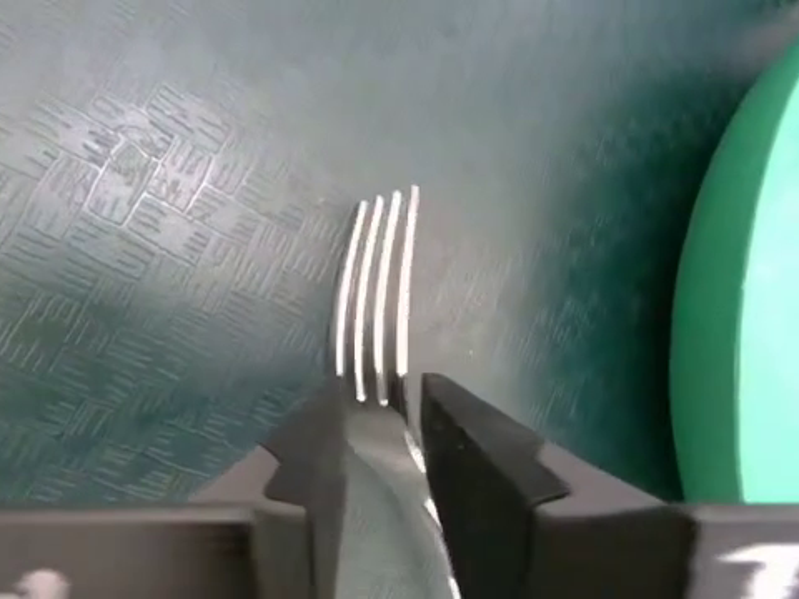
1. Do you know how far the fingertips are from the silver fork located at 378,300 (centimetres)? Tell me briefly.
About 2.6 cm from the silver fork located at 378,300.
